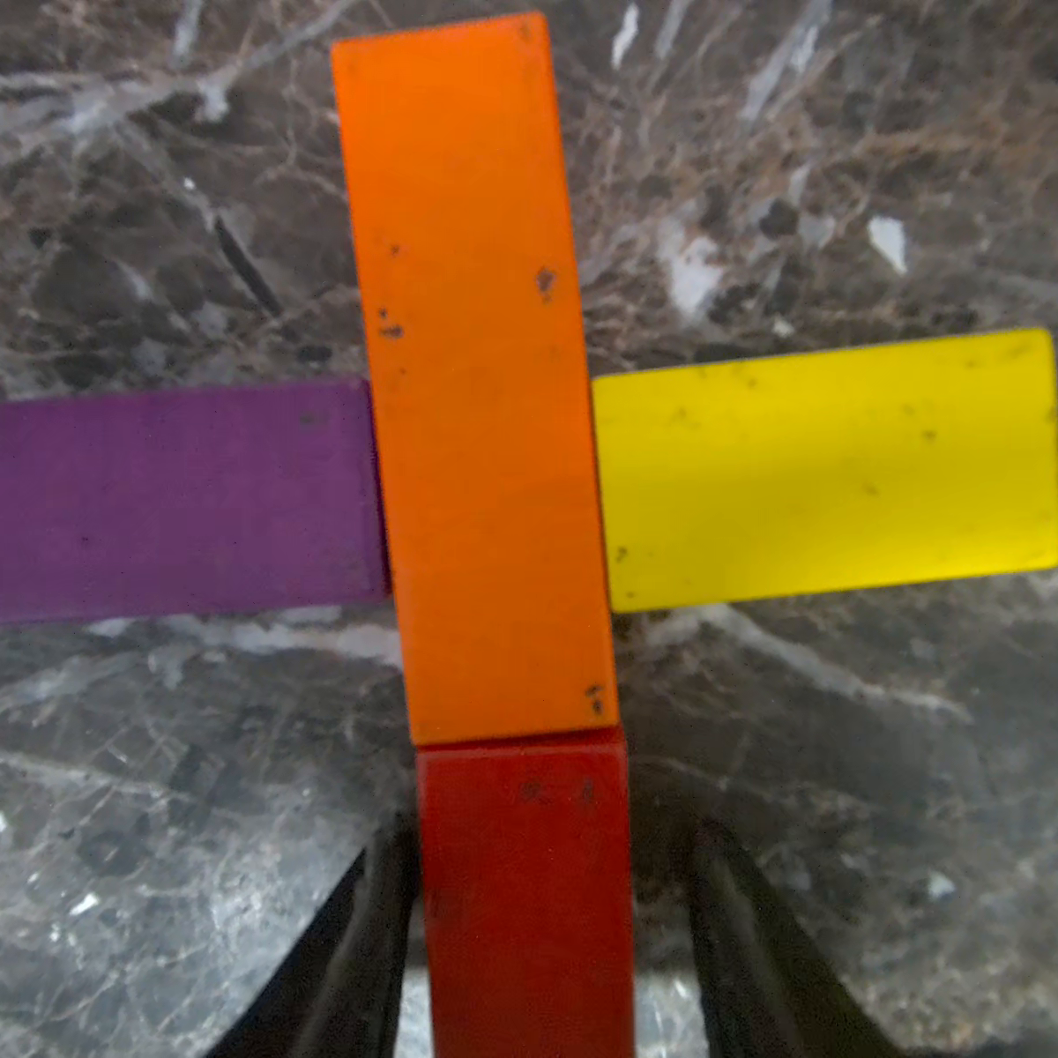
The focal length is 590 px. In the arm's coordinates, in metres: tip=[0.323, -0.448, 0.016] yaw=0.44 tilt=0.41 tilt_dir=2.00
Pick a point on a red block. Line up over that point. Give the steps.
Red block: pixel (528, 897)
Spot straight below the gripper: (539, 848)
Gap right in the picture ≈ -0.001 m
Gap up in the picture ≈ 0.002 m
Picture right, in the arm's axes = (cos(yaw), sin(yaw)) = (cos(0.44), sin(0.44)) = (0.905, 0.426)
Picture up, in the arm's axes = (-sin(yaw), cos(yaw)) = (-0.426, 0.905)
Move = gap right · picture right + gap up · picture up = -0.001 · (0.905, 0.426) + 0.002 · (-0.426, 0.905) = (-0.002, 0.001) m
Goal = tip + move = (0.323, -0.448) + (-0.002, 0.001) = (0.321, -0.447) m
Distance to move = √((-0.002)² + 0.001²) = 0.002 m
Lined up before the move (within 0.02 m)? 0.002 < 0.02, so yes
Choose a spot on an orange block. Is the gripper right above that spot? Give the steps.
Orange block: pixel (477, 367)
Spot straight below the gripper: (539, 848)
Gap right in the picture ≈ -0.007 m
Gap up in the picture ≈ 0.069 m
Picture right, in the arm's axes = (cos(yaw), sin(yaw)) = (cos(0.44), sin(0.44)) = (0.905, 0.426)
Picture up, in the arm's axes = (-sin(yaw), cos(yaw)) = (-0.426, 0.905)
Move = gap right · picture right + gap up · picture up = -0.007 · (0.905, 0.426) + 0.069 · (-0.426, 0.905) = (-0.036, 0.059) m
Goal = tip + move = (0.323, -0.448) + (-0.036, 0.059) = (0.287, -0.389) m
Distance to move = √((-0.036)² + 0.059²) = 0.069 m
Lined up (within 0.02 m)? 0.069 ≥ 0.02, so no
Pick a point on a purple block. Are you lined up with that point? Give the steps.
Purple block: pixel (167, 499)
Spot straight below the gripper: (539, 848)
Gap right in the picture ≈ -0.050 m
Gap up in the picture ≈ 0.053 m
Picture right, in the arm's axes = (cos(yaw), sin(yaw)) = (cos(0.44), sin(0.44)) = (0.905, 0.426)
Picture up, in the arm's axes = (-sin(yaw), cos(yaw)) = (-0.426, 0.905)
Move = gap right · picture right + gap up · picture up = -0.050 · (0.905, 0.426) + 0.053 · (-0.426, 0.905) = (-0.068, 0.027) m
Goal = tip + move = (0.323, -0.448) + (-0.068, 0.027) = (0.255, -0.421) m
Distance to move = √((-0.068)² + 0.027²) = 0.073 m
Lined up (within 0.02 m)? 0.073 ≥ 0.02, so no
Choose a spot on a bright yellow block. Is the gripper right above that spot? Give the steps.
Bright yellow block: pixel (830, 468)
Spot straight below the gripper: (539, 848)
Gap right in the picture ≈ 0.038 m
Gap up in the picture ≈ 0.056 m
Picture right, in the arm's axes = (cos(yaw), sin(yaw)) = (cos(0.44), sin(0.44)) = (0.905, 0.426)
Picture up, in the arm's axes = (-sin(yaw), cos(yaw)) = (-0.426, 0.905)
Move = gap right · picture right + gap up · picture up = 0.038 · (0.905, 0.426) + 0.056 · (-0.426, 0.905) = (0.011, 0.067) m
Goal = tip + move = (0.323, -0.448) + (0.011, 0.067) = (0.334, -0.381) m
Distance to move = √(0.011² + 0.067²) = 0.068 m
Lined up (within 0.02 m)? 0.068 ≥ 0.02, so no
